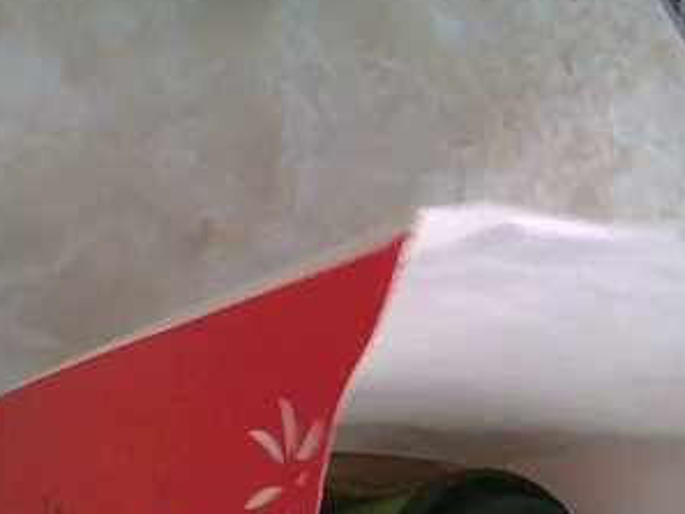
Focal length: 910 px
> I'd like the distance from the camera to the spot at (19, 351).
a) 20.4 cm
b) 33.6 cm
b) 33.6 cm
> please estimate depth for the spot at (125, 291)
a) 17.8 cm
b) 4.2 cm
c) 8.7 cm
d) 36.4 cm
d) 36.4 cm
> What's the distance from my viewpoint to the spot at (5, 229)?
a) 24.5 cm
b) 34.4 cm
b) 34.4 cm
